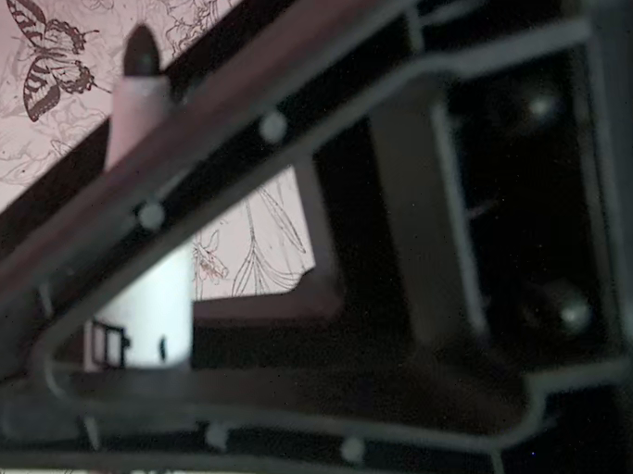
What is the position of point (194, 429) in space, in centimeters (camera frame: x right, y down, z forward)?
(-1.5, 2.1, 7.5)

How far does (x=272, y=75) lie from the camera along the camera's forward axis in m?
0.063

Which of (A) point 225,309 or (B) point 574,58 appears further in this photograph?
(A) point 225,309

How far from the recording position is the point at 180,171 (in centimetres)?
6.5

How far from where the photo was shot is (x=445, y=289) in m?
0.081

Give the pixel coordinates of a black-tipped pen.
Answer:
(135, 118)

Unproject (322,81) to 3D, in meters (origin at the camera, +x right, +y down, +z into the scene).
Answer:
(0.000, -0.015, 0.066)

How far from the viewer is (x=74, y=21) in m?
0.372

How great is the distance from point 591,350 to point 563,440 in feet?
0.041

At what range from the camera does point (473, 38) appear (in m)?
0.065

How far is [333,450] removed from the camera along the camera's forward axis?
7.8 centimetres

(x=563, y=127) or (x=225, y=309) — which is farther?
(x=225, y=309)

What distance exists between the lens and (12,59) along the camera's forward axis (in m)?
0.325

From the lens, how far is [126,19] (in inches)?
16.05

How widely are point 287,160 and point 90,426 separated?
0.037 m

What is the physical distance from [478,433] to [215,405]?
29 mm

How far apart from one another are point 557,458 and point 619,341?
16mm
